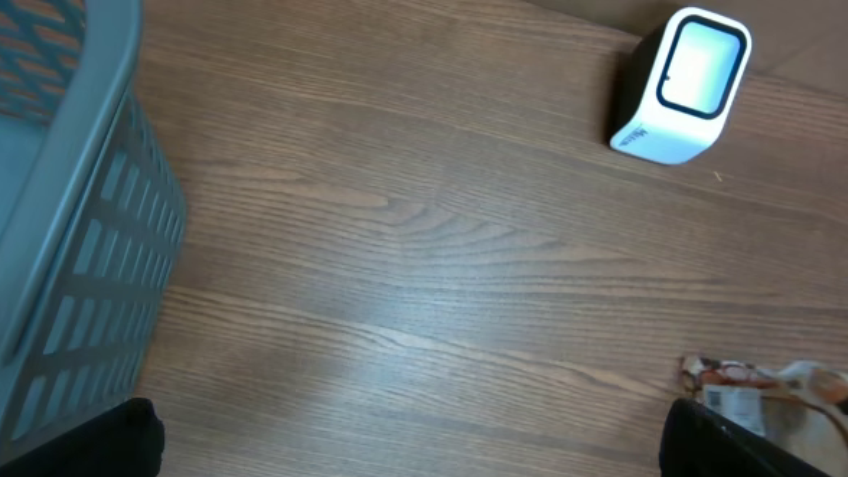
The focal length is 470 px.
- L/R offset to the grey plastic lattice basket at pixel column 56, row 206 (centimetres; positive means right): -11.4
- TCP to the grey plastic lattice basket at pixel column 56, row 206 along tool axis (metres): 0.081
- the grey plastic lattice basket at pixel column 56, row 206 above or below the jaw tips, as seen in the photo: above
